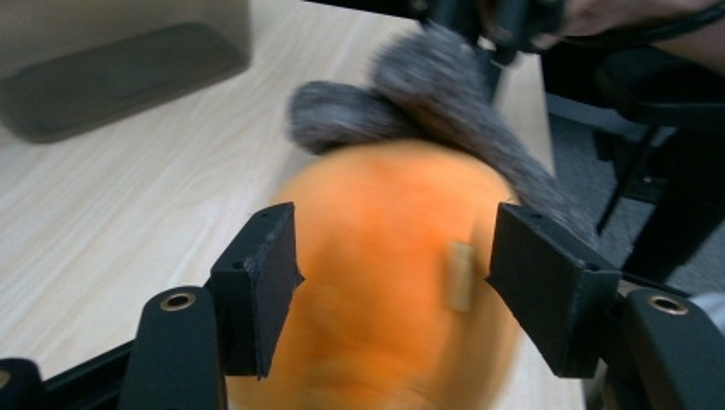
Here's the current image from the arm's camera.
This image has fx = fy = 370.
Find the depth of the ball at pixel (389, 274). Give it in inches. 5
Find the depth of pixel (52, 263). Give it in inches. 8
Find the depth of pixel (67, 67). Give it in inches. 12
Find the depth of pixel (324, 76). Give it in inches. 14
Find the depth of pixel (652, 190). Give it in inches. 47
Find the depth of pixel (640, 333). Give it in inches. 2
